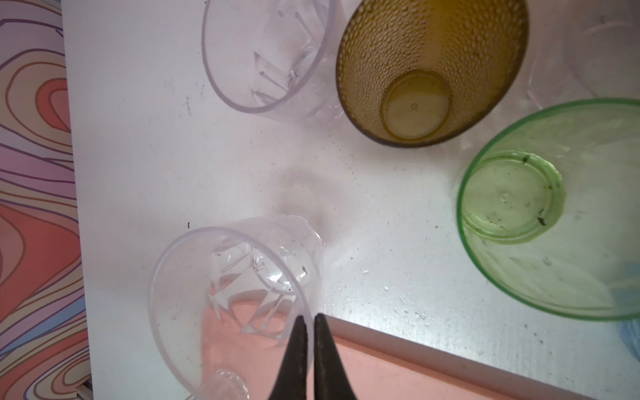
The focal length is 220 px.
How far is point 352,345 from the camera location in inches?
7.75

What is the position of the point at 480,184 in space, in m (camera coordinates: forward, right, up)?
(0.152, 0.118, 0.010)

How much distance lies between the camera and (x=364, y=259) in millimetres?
192

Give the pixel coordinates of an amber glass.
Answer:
(430, 68)

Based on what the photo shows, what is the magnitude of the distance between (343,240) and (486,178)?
0.112 meters

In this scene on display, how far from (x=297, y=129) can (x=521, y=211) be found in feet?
0.576

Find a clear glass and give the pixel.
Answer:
(267, 52)

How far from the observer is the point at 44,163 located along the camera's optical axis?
412 millimetres

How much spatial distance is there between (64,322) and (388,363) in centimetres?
62.1

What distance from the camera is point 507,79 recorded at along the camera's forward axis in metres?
0.085

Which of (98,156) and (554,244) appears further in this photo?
(98,156)

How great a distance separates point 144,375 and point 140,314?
3.77 inches

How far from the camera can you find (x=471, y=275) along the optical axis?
0.160 metres

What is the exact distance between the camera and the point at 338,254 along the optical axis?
0.201 meters

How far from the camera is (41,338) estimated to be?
16.59 inches

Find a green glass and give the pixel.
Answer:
(554, 207)

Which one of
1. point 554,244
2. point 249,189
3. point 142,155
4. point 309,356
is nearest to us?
point 309,356

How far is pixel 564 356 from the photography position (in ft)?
0.465

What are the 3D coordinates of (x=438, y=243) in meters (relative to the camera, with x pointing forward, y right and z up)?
(0.167, 0.098, -0.031)

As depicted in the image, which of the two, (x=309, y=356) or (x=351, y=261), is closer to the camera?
(x=309, y=356)
